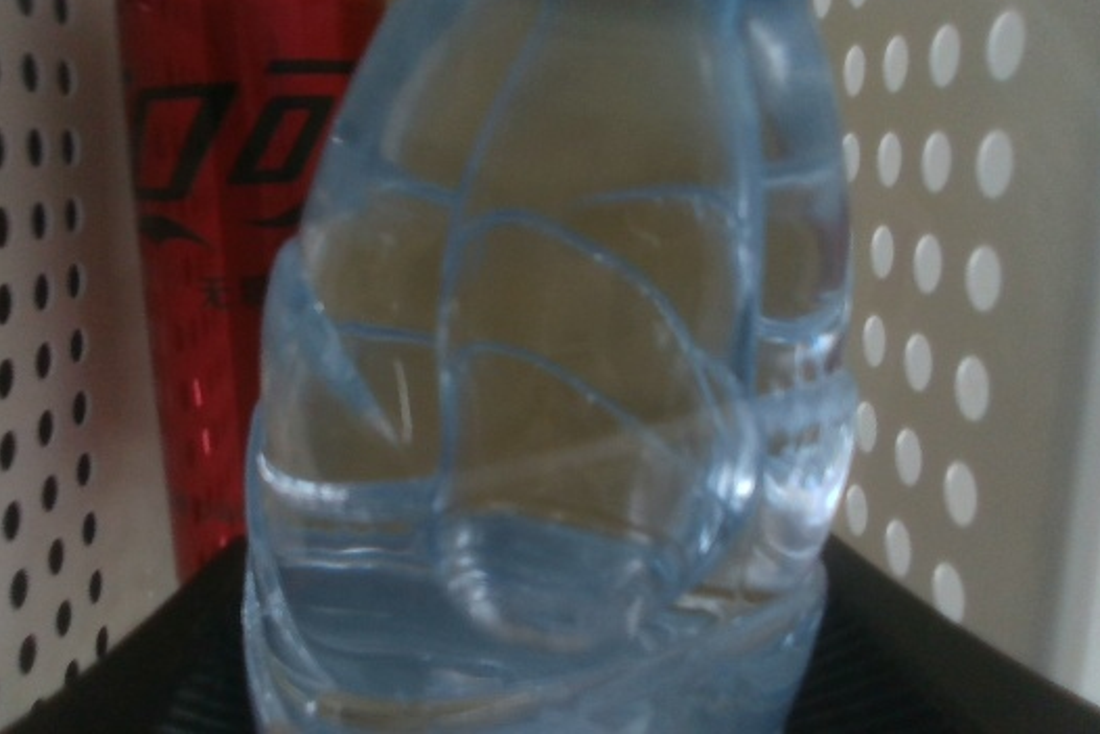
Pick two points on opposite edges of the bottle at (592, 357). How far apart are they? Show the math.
Real span: about 12.3 cm
Opposite edges: (262, 357), (835, 357)
Span in the image = 835 - 262 = 573 px
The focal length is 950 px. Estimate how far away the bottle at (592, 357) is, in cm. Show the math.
Distance = focal length * real span / span in the image = 950 * 12.3 / 573 = 20.4 cm
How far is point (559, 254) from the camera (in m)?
0.205
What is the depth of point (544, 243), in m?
0.206
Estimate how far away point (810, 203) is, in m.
0.220
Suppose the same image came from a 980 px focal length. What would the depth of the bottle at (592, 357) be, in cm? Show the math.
Distance = focal length * real span / span in the image = 980 * 12.3 / 573 = 21.0 cm
